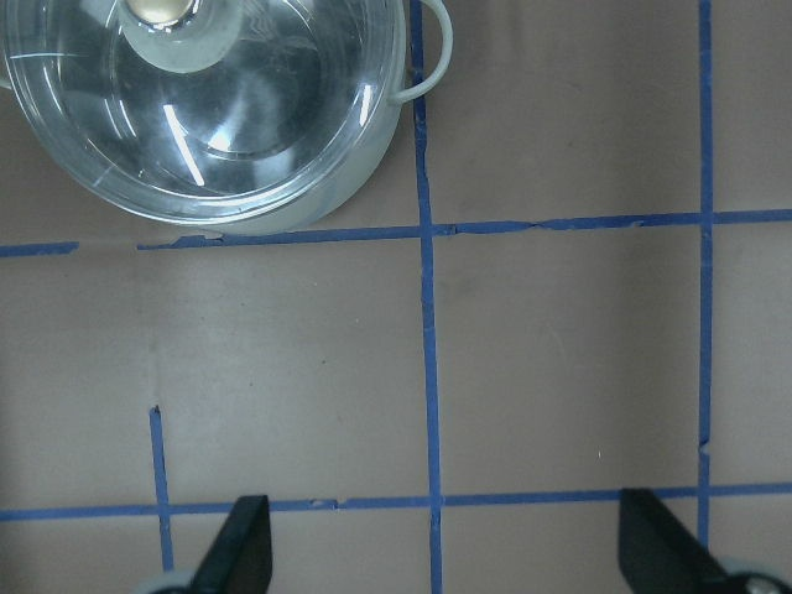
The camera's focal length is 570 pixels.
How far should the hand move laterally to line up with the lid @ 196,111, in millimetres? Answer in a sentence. Relative to the jaws, the side-to-side position of the lid @ 196,111 is 168 mm to the left.
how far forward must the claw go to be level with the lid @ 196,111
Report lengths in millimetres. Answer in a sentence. The fingertips would draw level with the lid @ 196,111 after a forward move of 293 mm.
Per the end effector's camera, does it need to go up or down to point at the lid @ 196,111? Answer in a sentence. Judging by the wrist camera, the tool tip reaches alignment with the lid @ 196,111 by moving up.
